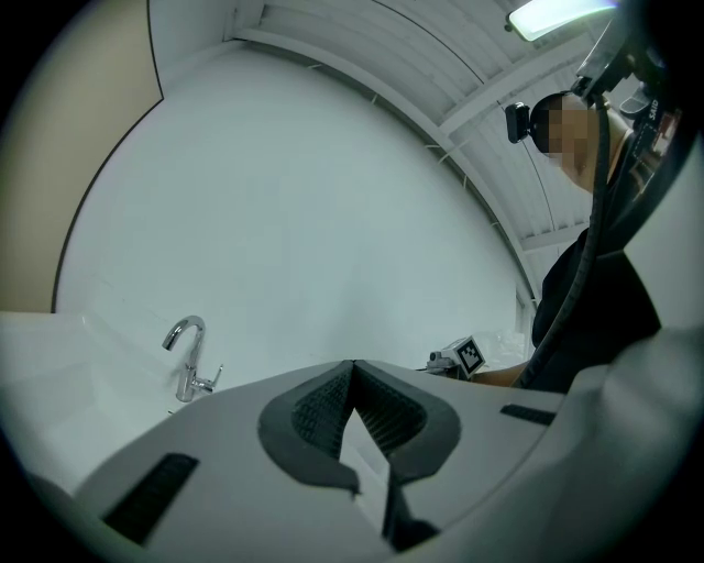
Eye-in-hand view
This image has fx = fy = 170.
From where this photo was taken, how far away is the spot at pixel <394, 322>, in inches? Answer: About 27.1 inches.
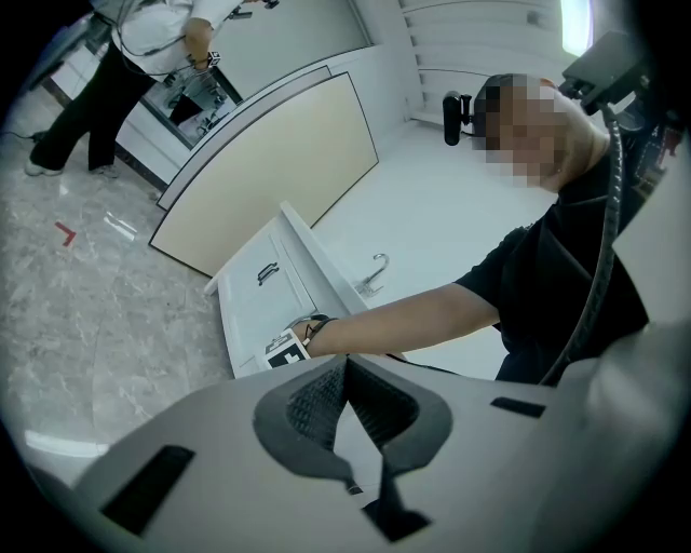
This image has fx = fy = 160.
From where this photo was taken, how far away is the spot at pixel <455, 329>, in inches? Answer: About 9.0 inches.
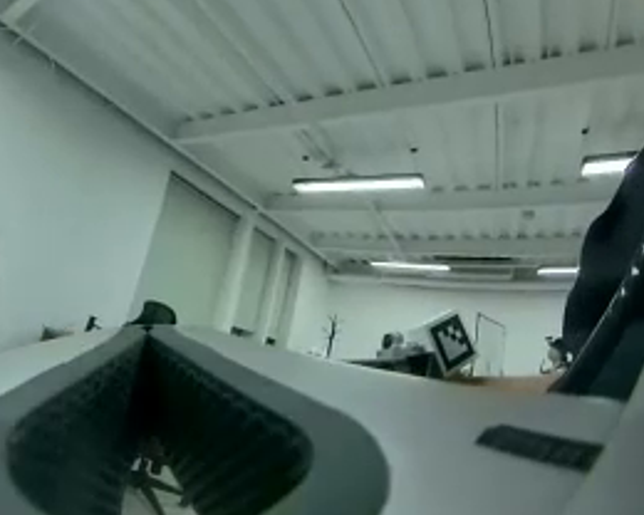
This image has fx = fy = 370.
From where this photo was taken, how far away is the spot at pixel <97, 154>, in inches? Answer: About 110.0 inches.
